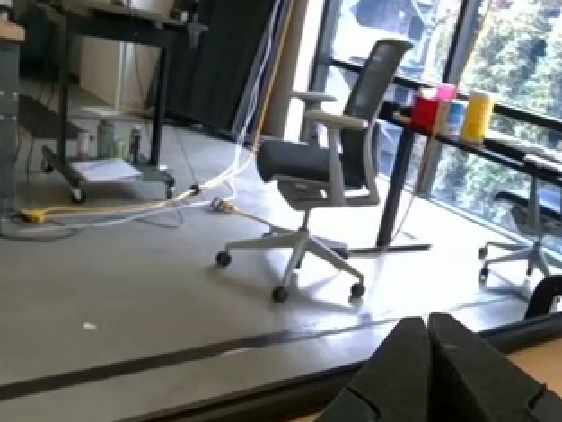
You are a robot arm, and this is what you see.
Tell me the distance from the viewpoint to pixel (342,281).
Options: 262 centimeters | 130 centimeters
262 centimeters
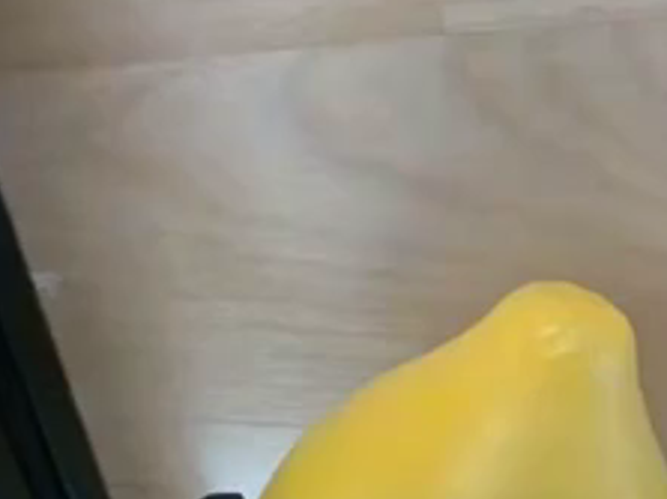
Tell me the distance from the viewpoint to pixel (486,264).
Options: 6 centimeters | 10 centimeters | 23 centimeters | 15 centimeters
10 centimeters
